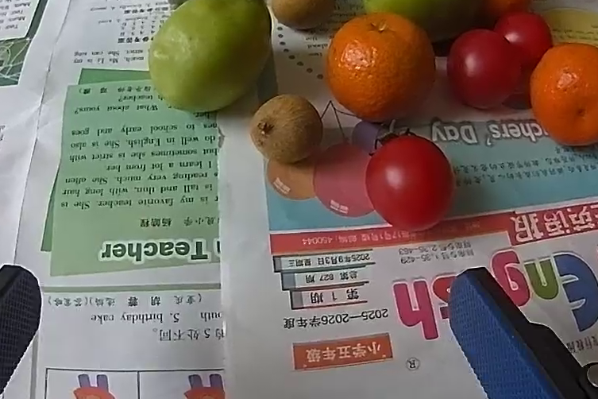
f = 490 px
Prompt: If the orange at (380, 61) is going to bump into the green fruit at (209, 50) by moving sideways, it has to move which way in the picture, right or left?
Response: left

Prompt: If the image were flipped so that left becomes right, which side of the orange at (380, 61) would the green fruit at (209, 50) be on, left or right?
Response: right

